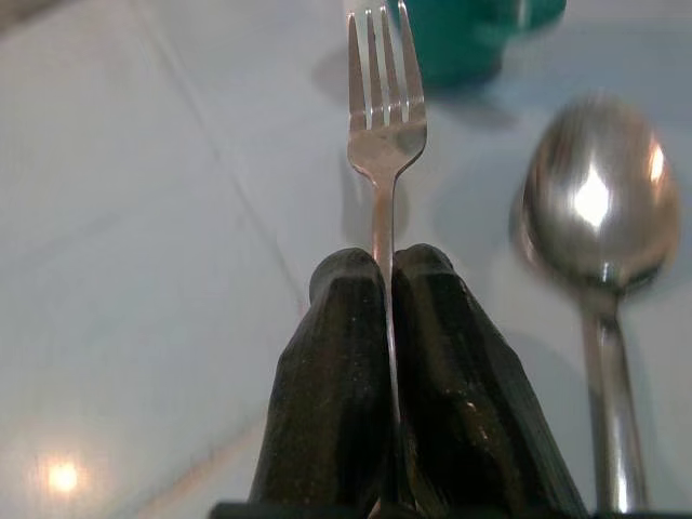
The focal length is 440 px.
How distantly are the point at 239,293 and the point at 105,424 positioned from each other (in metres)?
0.049

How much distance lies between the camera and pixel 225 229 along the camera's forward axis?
15.3 cm

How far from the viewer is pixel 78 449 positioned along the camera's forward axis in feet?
0.366

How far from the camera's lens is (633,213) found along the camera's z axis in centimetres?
11.2

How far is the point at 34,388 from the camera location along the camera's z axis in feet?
0.408

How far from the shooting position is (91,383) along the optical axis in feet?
0.402

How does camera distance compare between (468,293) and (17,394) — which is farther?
(17,394)

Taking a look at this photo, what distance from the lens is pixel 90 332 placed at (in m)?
0.134

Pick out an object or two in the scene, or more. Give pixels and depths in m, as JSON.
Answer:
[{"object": "spoon", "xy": [598, 207], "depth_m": 0.116}]

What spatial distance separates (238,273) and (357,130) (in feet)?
0.191

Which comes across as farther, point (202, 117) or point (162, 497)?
point (202, 117)

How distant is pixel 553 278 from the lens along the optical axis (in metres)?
0.114

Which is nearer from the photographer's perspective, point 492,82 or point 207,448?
point 207,448

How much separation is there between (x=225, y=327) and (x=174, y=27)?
284 millimetres

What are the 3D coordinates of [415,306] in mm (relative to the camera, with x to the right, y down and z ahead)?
(12, 9, 73)

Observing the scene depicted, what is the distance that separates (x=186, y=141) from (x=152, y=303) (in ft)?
0.299

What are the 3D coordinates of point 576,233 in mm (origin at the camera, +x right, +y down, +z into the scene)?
(61, -6, 115)

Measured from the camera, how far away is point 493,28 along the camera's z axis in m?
0.147
